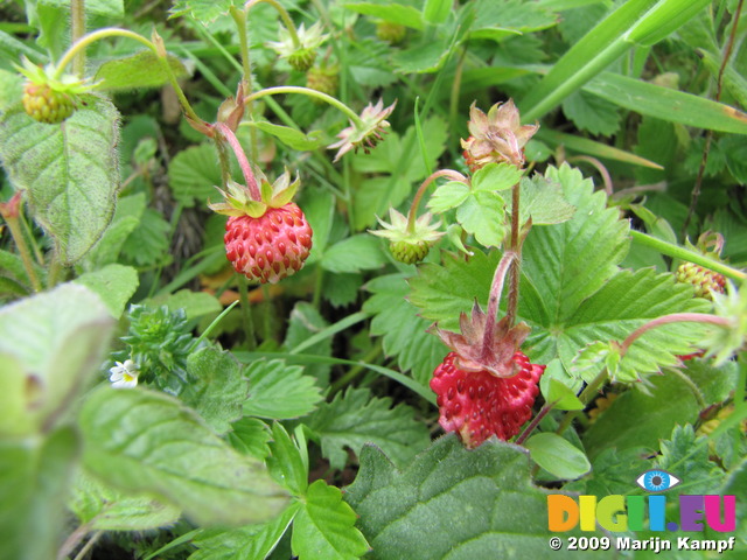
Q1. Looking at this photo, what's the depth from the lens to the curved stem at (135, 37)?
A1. 14cm.

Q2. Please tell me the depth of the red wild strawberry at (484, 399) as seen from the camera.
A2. 13cm.

